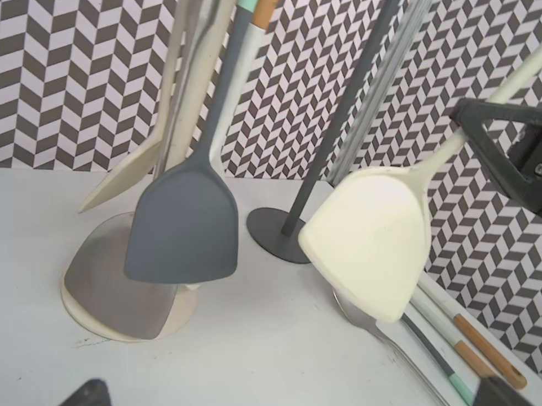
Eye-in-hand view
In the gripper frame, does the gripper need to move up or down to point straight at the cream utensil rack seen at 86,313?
down
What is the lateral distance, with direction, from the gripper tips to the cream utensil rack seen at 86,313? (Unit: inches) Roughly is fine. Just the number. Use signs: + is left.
7
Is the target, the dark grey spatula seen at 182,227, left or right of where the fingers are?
left
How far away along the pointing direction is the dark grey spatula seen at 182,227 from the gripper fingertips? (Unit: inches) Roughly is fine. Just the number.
8
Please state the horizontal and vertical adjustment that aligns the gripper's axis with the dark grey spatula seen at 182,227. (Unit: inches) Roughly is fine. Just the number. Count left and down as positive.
[3, 4]
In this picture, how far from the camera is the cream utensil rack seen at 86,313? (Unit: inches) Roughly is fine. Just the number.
14
